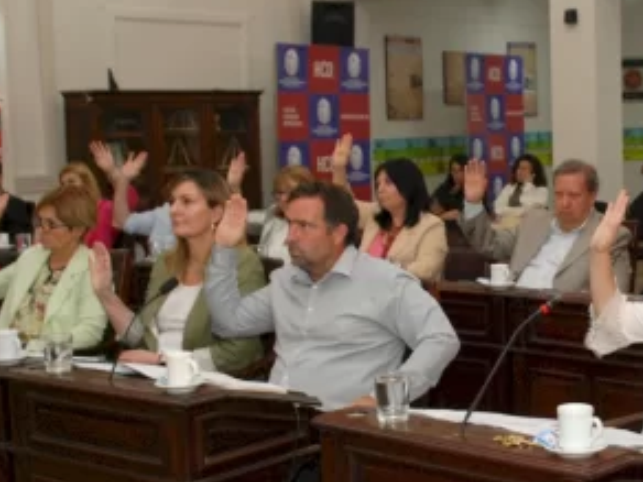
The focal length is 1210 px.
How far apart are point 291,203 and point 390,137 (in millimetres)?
8739

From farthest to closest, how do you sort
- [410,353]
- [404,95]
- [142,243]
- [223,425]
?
[404,95] > [142,243] > [410,353] > [223,425]

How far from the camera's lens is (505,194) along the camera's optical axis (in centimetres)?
1011

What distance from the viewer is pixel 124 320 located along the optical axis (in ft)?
14.4

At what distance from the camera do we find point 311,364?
3740 mm

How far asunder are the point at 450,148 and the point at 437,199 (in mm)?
3681

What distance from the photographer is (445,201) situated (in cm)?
971

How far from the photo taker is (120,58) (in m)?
9.47

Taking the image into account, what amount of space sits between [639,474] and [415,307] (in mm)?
1319

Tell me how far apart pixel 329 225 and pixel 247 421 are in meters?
0.70

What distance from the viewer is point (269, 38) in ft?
34.7

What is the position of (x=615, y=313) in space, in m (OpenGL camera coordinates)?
(0.82, -0.20, -3.33)

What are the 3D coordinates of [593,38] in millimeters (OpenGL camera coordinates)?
(2084, 1562, -9140)

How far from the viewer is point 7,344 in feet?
12.2

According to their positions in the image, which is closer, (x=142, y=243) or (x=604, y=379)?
(x=604, y=379)

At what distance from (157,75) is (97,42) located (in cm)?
61

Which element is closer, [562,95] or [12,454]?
[12,454]

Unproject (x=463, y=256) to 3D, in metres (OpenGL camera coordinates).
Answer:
(0.67, -0.07, -5.69)

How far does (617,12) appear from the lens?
9.41 meters

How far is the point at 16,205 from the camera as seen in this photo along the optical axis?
817 centimetres

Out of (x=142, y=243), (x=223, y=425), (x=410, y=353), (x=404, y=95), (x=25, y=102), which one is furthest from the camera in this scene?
(x=404, y=95)

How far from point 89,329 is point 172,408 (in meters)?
1.36

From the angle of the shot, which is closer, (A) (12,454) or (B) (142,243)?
(A) (12,454)
